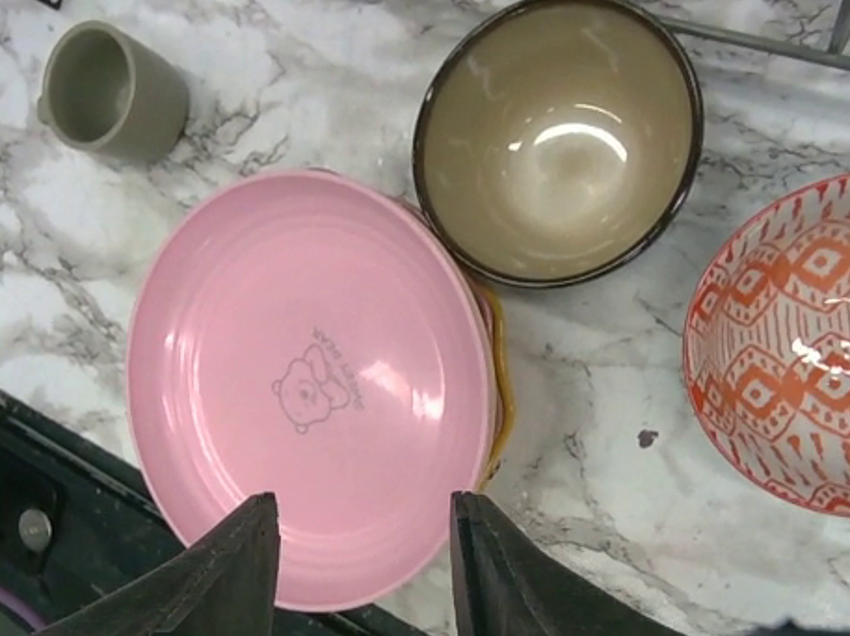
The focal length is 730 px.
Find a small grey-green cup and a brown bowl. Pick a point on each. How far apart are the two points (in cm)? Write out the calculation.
Small grey-green cup: pixel (106, 101), depth ≈ 41.9 cm
Brown bowl: pixel (562, 121), depth ≈ 32.3 cm
Offset across the image ≈ 24.7 cm
Depth offset = 41.9 - 32.3 = 9.6 cm
Distance = √(offset across the image² + depth offset²) = √(24.7² + 9.6²) = 26.5 cm
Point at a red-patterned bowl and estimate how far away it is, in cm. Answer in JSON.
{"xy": [834, 330], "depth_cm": 29.0}
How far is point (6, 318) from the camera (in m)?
0.50
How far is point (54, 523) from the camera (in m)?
0.49
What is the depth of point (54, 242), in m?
0.47
